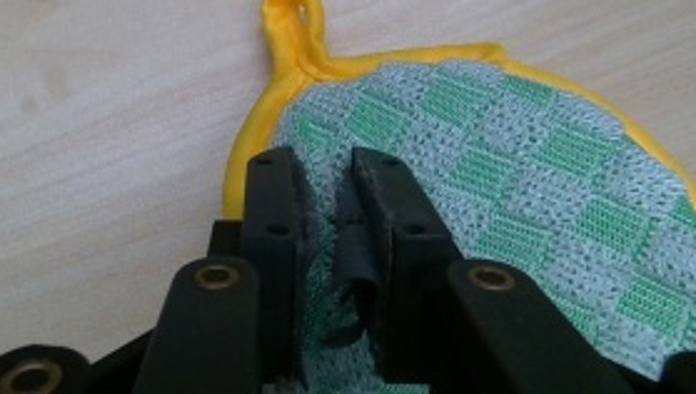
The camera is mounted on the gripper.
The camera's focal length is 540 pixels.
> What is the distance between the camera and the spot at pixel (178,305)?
about 65 mm
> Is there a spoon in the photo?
No, there isn't.
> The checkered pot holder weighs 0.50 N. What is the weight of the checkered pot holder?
0.50 N
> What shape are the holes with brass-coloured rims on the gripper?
Round
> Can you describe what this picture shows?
A black gripper is positioned over a green and grey checkered pot holder with a yellow border and hanging loop, lying on a pale wood-grain surface.
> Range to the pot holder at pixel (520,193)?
about 111 mm
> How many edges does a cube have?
A cube has twelve edges.
